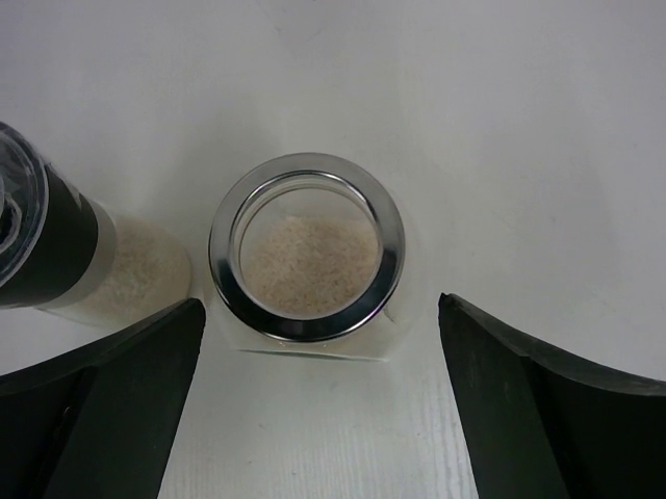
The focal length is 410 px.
Input: Guess how far the black-collared shaker at [52, 255] is from the lens.
Output: 12.7 centimeters
Input: Guess how far the spot at [381, 129] is from the lens.
Output: 26.2 centimeters
Input: Guess how far the spot at [508, 191] is from the lens.
Output: 25.0 centimeters
